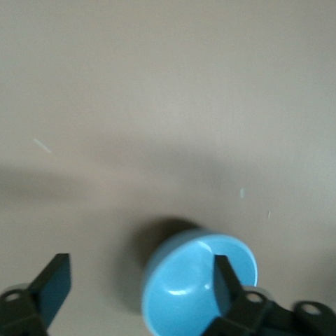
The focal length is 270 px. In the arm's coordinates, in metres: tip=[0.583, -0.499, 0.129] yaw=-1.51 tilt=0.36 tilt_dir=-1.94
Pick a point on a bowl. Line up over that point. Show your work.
Bowl: pixel (198, 284)
Spot straight below the gripper: (108, 204)
Offset right in the picture ≈ 0.096 m
Offset up in the picture ≈ -0.106 m
Picture right, in the arm's axes = (cos(yaw), sin(yaw)) = (cos(-1.51), sin(-1.51)) = (0.061, -0.998)
Picture up, in the arm's axes = (-sin(yaw), cos(yaw)) = (0.998, 0.061)
Move = offset right · picture right + offset up · picture up = 0.096 · (0.061, -0.998) + (-0.106) · (0.998, 0.061) = (-0.100, -0.102) m
Target = tip + move = (0.583, -0.499) + (-0.100, -0.102) = (0.483, -0.601) m
Distance to move = √((-0.100)² + (-0.102)²) = 0.143 m
Lined up before moving (within 0.02 m)? 0.143 ≥ 0.02, so no
